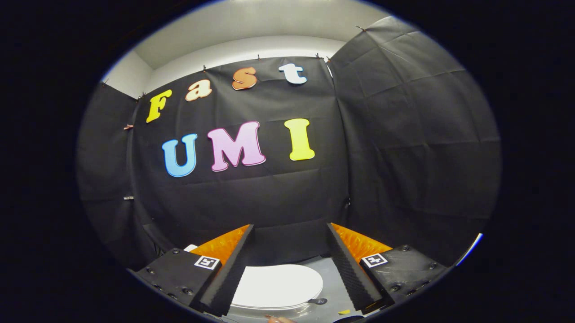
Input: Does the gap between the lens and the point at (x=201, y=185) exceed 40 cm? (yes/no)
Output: Yes.
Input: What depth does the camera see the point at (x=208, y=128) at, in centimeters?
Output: Around 83.8 cm.
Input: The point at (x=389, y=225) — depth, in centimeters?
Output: Around 66.3 cm.
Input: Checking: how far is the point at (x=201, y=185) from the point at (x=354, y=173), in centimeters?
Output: Around 100.5 cm.
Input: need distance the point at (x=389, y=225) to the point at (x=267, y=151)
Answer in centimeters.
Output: Around 90.6 cm.
